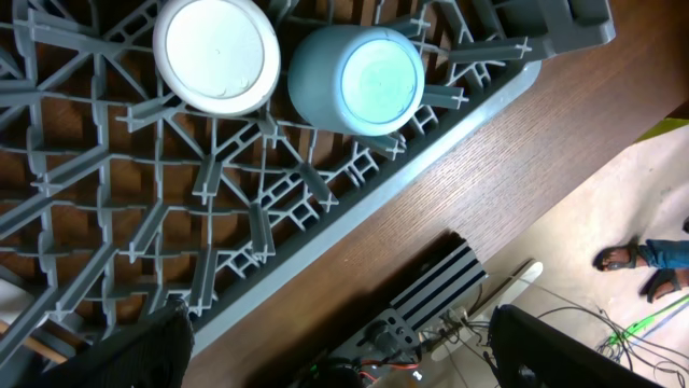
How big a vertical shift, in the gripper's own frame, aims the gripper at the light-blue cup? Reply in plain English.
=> The TCP, moving up or down in the tool frame to center on the light-blue cup, needs to go 5.0cm up.
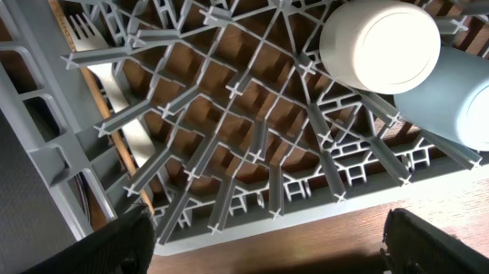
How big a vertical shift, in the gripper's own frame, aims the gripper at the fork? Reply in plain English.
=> The TCP, moving up or down in the tool frame to center on the fork, needs to go 2.2cm up.
